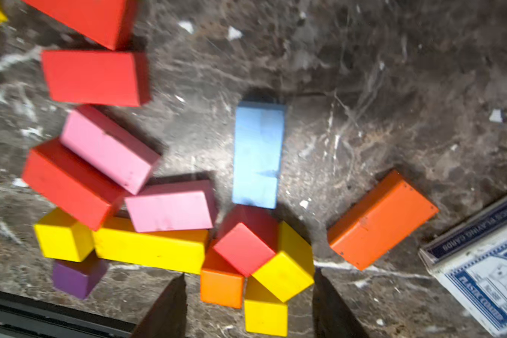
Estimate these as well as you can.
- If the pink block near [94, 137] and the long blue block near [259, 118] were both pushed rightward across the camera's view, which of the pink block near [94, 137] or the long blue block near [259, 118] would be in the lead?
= the long blue block
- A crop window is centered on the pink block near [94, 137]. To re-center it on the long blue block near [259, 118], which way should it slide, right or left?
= right
